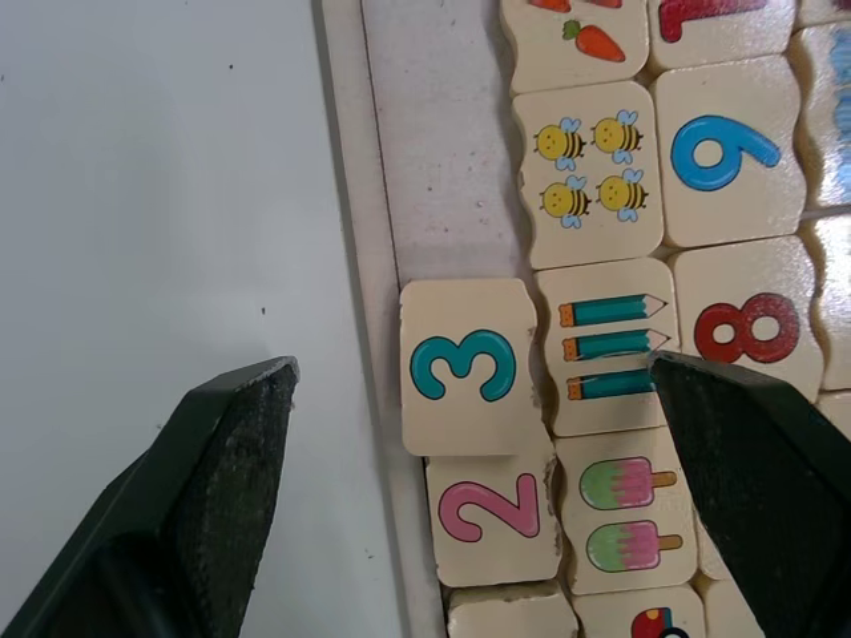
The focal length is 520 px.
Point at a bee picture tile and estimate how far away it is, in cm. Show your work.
Location: (589, 172)
Edges: (579, 87), (600, 260)
Size in the image = √((600 - 579)² + (260 - 87)²) = 174 px
Physical size ≈ 3.5 cm
Distance = focal length · physical size / size in the image = 520 · 3.5 / 174 = 10.5 cm
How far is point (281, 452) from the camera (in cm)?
9.2
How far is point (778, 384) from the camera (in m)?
0.07
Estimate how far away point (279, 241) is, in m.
0.12
